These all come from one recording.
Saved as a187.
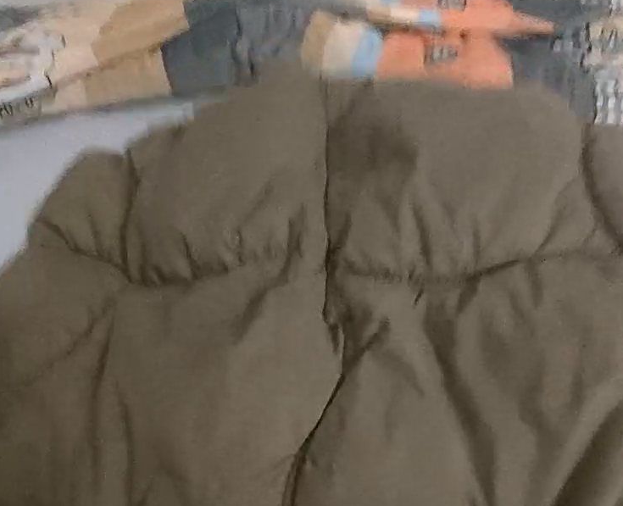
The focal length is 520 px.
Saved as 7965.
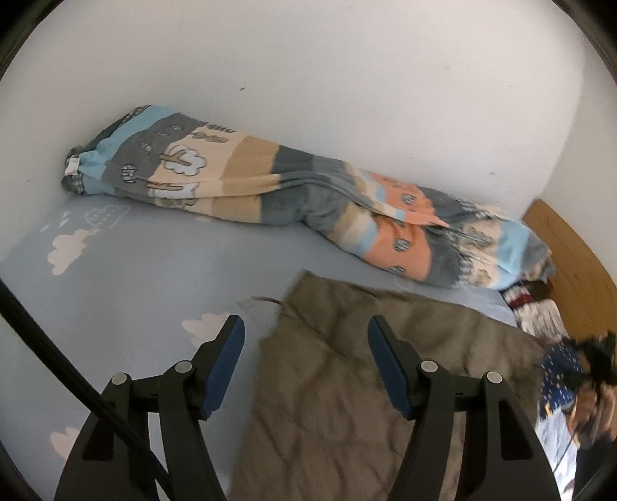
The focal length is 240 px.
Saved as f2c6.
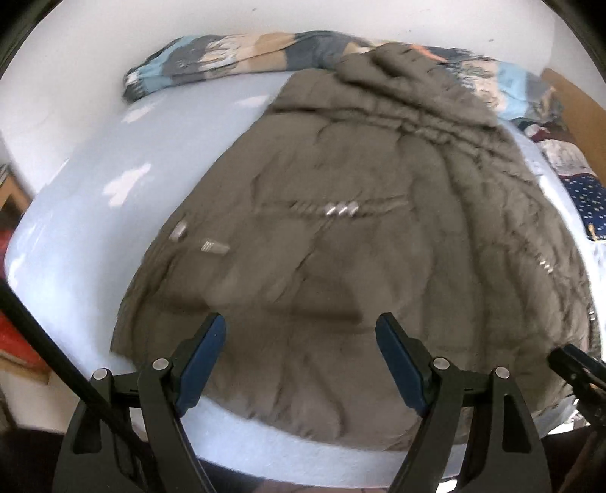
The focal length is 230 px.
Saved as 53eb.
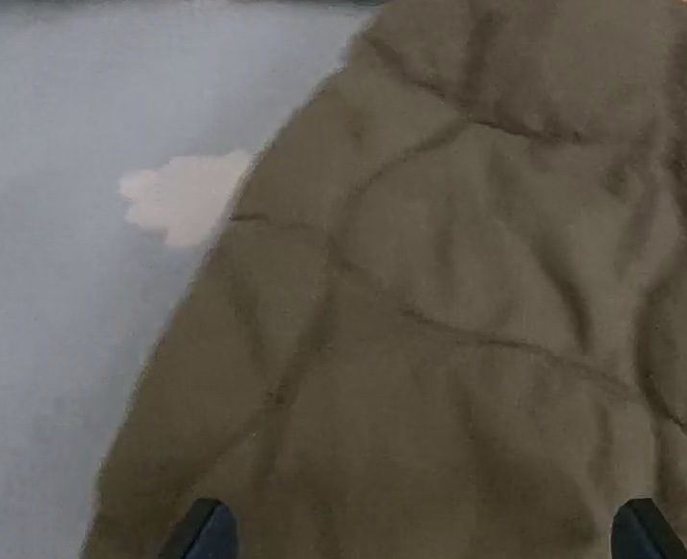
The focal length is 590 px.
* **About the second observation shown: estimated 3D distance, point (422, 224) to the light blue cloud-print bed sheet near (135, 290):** 27.0 in
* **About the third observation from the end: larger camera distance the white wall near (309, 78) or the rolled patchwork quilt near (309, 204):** The white wall
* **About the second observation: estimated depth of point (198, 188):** 18.2 in
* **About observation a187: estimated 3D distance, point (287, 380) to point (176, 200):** 3.3 in
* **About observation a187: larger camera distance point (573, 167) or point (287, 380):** Point (573, 167)
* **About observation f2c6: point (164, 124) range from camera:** 14.8 in
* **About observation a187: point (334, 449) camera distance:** 4.4 in
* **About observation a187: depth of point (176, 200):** 7.0 in
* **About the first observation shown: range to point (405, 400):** 4.6 in
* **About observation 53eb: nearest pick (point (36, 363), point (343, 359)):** Point (343, 359)
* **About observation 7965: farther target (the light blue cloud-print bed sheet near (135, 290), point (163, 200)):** Point (163, 200)
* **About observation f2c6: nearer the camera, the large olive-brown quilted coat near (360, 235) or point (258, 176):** The large olive-brown quilted coat near (360, 235)
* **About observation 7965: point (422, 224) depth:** 23.6 in
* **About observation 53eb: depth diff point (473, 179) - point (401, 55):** -1.8 in
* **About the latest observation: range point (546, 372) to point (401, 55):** 5.7 in
